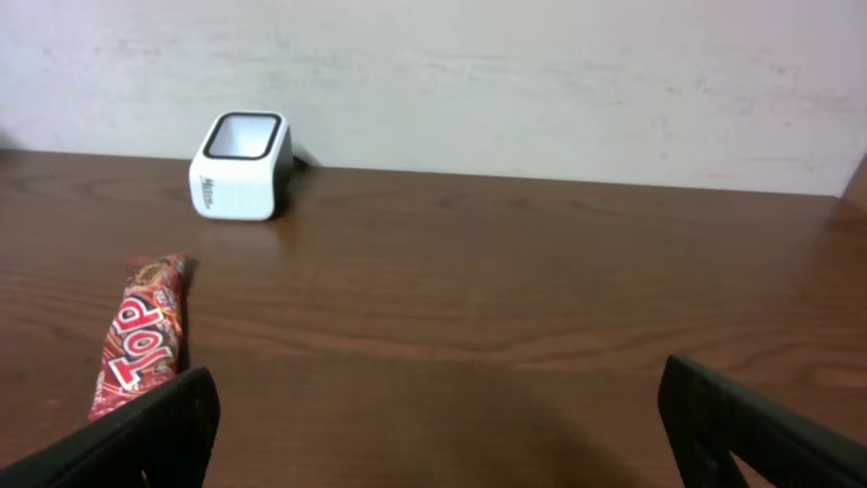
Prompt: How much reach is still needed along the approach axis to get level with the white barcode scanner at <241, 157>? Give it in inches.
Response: Something like 15.2 inches.

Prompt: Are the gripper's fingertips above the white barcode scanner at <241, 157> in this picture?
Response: No.

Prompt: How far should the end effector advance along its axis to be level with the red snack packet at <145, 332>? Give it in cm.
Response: About 17.6 centimetres.

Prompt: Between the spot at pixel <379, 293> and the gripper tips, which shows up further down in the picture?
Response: The gripper tips are further down in the picture.

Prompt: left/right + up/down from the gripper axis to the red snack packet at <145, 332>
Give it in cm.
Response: The gripper should go 19.8 centimetres left and 11.2 centimetres down.

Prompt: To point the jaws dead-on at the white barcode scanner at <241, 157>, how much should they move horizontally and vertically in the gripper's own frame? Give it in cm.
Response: Move 20.1 centimetres left and 4.0 centimetres down.

